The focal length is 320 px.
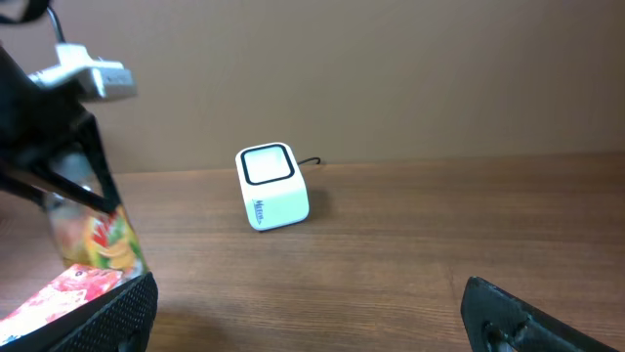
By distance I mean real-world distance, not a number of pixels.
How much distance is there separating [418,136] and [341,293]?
1.192ft

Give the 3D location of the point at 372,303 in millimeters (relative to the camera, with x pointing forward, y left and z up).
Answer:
(317, -63, -129)

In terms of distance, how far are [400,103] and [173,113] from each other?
17.64 inches

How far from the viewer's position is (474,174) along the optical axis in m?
0.53

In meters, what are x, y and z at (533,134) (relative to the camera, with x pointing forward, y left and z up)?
(0.554, -0.396, 0.072)

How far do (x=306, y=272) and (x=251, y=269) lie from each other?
0.07 meters

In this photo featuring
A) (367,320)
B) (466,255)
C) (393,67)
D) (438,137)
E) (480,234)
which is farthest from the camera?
(438,137)

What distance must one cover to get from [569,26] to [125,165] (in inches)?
34.54

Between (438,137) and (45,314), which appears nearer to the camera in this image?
(45,314)

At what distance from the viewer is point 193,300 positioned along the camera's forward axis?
0.35 m

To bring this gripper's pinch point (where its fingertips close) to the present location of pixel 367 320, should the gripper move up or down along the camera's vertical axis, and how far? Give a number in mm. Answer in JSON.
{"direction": "down", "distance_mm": 103}

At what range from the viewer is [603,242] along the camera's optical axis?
1.163 feet

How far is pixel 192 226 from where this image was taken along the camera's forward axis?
48.8 cm

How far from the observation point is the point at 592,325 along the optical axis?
0.27 metres

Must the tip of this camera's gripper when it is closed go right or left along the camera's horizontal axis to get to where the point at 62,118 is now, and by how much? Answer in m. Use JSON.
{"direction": "left", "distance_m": 0.174}

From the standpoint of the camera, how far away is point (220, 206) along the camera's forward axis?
535 mm

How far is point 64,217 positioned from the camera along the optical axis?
25.3 centimetres

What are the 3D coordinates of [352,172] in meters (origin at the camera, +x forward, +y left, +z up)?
(0.592, -0.079, 0.005)

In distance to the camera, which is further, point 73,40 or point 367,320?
point 73,40

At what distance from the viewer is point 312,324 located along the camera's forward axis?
30.4 centimetres

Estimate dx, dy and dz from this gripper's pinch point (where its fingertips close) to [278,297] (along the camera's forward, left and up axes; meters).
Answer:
(0.244, 0.033, -0.096)

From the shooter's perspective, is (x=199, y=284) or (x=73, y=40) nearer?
(x=199, y=284)

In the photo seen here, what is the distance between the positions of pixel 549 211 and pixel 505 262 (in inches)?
5.25

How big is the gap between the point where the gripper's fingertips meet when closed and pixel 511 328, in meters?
0.05

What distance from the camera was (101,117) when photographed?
2.216 feet

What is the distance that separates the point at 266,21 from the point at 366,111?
0.23m

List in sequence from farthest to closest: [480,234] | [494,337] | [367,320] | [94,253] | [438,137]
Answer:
[438,137] > [480,234] > [367,320] > [94,253] > [494,337]
